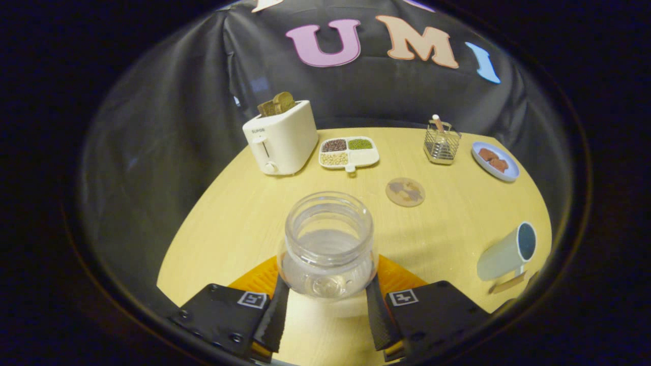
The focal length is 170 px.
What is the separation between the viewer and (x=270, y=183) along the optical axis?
39.2 centimetres

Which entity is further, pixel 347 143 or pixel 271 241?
pixel 347 143

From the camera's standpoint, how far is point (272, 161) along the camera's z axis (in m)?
0.367

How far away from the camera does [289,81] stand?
526mm

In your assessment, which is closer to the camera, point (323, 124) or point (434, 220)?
point (434, 220)

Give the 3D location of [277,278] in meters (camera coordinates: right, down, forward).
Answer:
(-0.036, 0.069, 0.093)

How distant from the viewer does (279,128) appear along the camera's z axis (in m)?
0.311

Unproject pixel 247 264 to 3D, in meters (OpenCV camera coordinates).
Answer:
(-0.151, 0.156, 0.246)

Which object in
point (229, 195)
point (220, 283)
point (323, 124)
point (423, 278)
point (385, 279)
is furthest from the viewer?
point (323, 124)

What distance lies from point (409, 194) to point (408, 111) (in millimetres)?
499

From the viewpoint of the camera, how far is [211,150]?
1.841ft

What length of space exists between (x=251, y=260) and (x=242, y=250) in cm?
3.2

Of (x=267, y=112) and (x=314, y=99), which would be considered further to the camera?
(x=314, y=99)

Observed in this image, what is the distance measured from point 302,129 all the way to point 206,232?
14.91 inches

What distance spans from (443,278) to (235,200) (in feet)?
1.545

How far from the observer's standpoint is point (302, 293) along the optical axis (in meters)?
0.088

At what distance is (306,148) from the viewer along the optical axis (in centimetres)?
42.4

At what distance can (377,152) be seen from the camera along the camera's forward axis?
395 millimetres

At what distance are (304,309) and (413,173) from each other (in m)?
0.370

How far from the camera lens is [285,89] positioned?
21.86 inches

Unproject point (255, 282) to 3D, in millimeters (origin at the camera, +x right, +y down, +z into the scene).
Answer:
(-49, 69, 84)

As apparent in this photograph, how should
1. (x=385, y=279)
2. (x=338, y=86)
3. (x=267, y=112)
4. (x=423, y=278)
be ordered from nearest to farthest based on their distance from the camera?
(x=385, y=279)
(x=423, y=278)
(x=267, y=112)
(x=338, y=86)

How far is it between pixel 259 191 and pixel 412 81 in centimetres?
69.9
